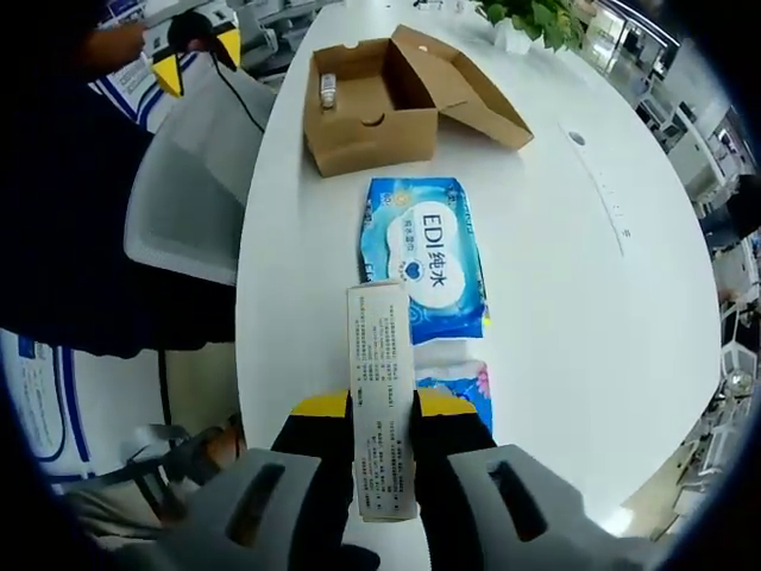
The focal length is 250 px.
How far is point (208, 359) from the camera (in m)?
1.051
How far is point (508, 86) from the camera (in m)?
0.374
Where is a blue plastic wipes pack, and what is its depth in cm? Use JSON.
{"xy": [419, 240], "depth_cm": 24.4}
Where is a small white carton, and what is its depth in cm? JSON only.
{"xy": [382, 365], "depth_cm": 10.6}
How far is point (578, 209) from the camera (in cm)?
27.9
